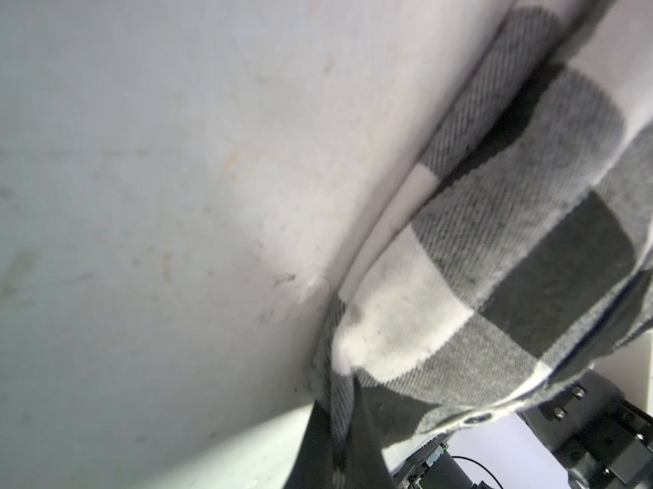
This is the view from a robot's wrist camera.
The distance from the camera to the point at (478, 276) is 6.3 centimeters.
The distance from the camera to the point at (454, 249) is 6.1 centimeters.
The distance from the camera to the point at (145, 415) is 5.7 centimeters.
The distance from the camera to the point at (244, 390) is 7.1 centimeters.
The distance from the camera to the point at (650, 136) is 5.6 centimeters.
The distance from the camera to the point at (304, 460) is 6.3 centimeters.
